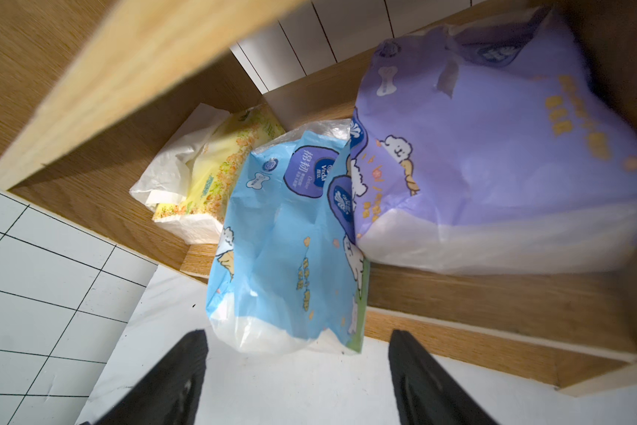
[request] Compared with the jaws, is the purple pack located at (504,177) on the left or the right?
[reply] Right
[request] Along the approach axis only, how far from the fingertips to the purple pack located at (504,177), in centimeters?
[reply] 2.9 centimeters
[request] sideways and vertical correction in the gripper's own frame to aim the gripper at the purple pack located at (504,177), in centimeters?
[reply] Right by 7.9 centimeters, then up by 5.2 centimeters
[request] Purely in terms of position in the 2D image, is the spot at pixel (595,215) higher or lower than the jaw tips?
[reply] Higher
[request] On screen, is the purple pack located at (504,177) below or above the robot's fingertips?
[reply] Above
